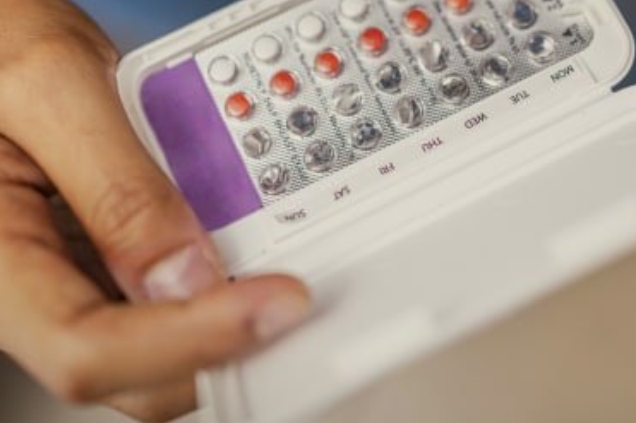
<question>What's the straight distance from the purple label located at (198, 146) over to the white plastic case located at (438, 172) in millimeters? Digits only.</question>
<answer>53</answer>
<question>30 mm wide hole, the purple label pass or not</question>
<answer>yep</answer>
